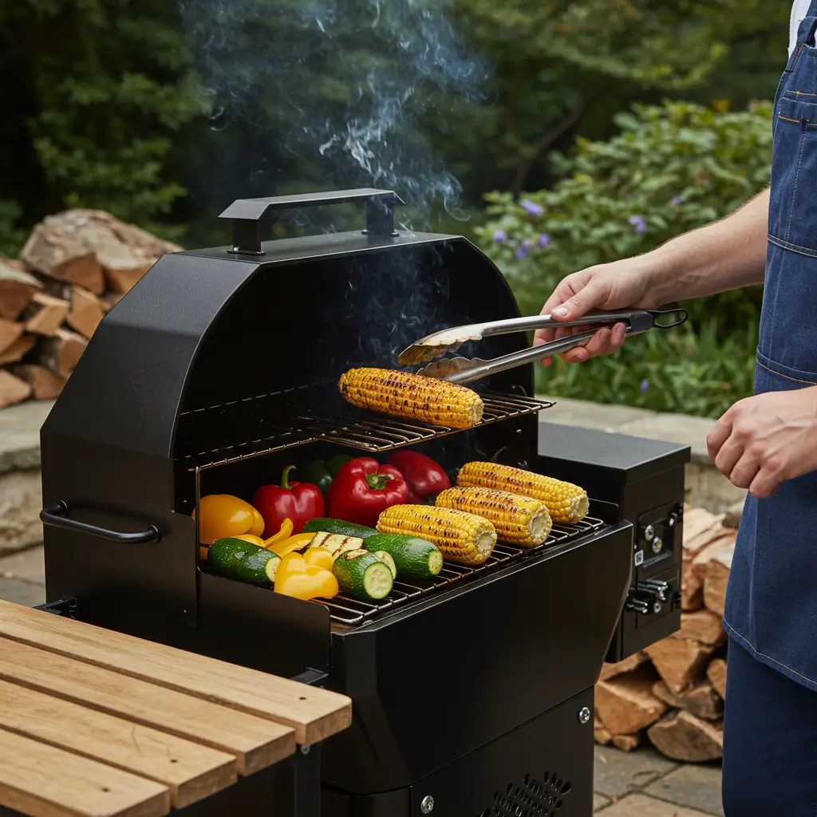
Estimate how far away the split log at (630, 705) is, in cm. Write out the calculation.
Edges: (597, 719), (658, 698)
Actual size ≈ 19.9 cm
Apparent size = sqrt((658 - 597)^2 + (719 - 698)^2) = 65 px
Focal length ≈ 1190 px
Depth = focal length * actual size / apparent size = 1190 * 19.9 / 65 = 364.3 cm
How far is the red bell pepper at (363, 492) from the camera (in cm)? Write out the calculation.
Edges: (327, 495), (409, 495)
Actual size ≈ 16.9 cm
Apparent size = 409 - 327 = 82 px
Depth = focal length * actual size / apparent size = 1190 * 16.9 / 82 = 245.3 cm
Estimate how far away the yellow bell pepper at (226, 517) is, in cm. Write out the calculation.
Edges: (197, 519), (263, 519)
Actual size ≈ 12.4 cm
Apparent size = 263 - 197 = 66 px
Depth = focal length * actual size / apparent size = 1190 * 12.4 / 66 = 223.6 cm
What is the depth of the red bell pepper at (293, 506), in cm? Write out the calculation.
Edges: (264, 534), (322, 494)
Actual size ≈ 14.0 cm
Apparent size = sqrt((322 - 264)^2 + (534 - 494)^2) = 70 px
Depth = focal length * actual size / apparent size = 1190 * 14.0 / 70 = 238.0 cm
